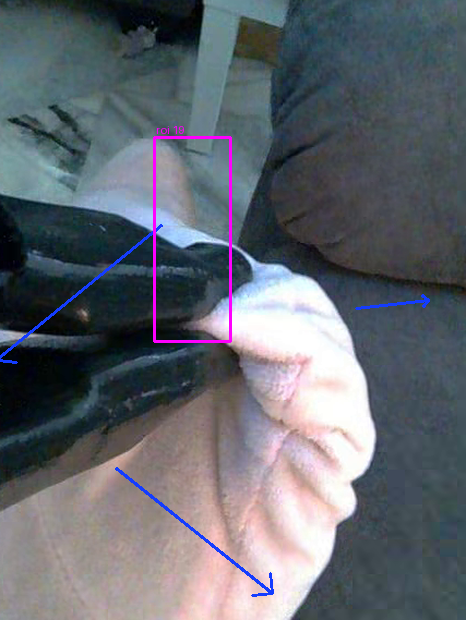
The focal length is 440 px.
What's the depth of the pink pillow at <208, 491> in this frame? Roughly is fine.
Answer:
4 inches.
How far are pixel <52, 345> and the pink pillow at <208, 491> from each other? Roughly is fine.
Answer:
2 inches.
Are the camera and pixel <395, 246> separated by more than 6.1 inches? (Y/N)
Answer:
Y.
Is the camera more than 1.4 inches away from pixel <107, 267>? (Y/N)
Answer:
Y.
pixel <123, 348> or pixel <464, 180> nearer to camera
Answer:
Pixel <123, 348>.
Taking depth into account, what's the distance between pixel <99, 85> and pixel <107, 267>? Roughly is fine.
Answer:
43 inches.
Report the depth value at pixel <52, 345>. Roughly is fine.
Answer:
3 inches.
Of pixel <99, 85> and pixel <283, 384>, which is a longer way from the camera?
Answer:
Pixel <99, 85>.
